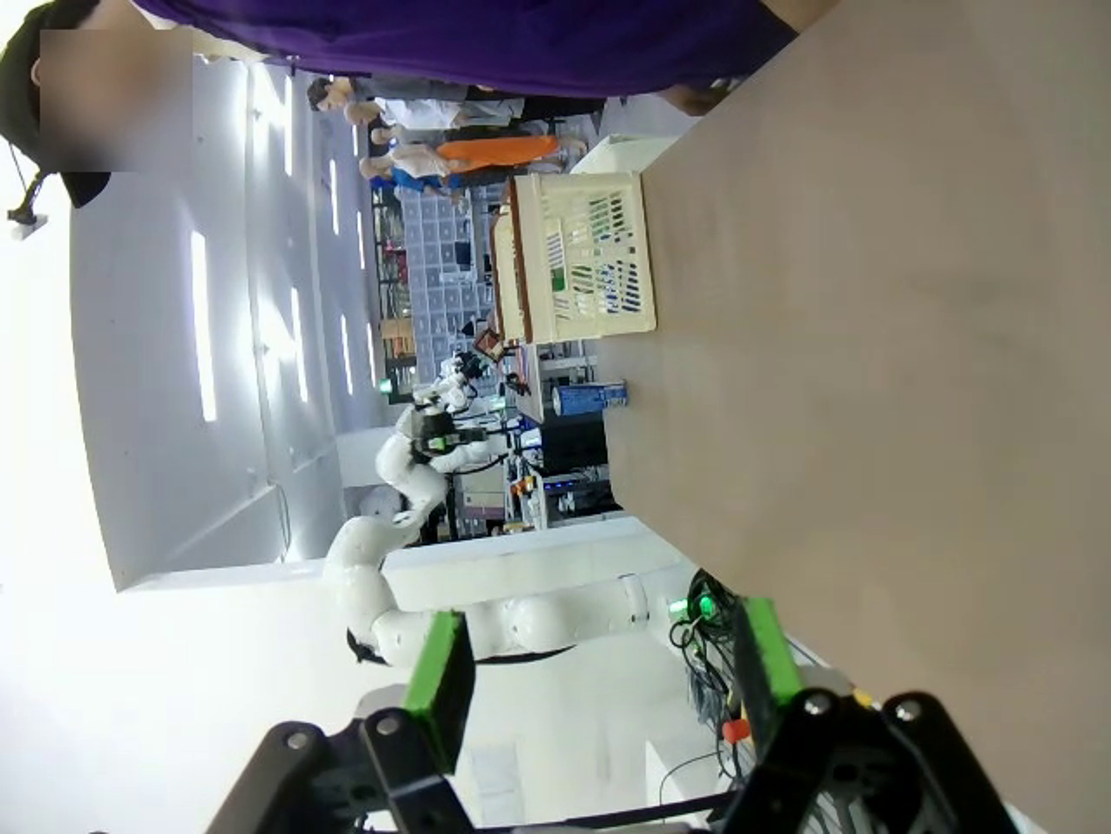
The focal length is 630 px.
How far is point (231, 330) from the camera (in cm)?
313.3
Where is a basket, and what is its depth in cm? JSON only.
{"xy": [591, 263], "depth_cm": 86.0}
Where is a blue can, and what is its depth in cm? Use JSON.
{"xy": [580, 397], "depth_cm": 105.6}
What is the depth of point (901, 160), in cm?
35.4
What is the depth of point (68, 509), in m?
1.683
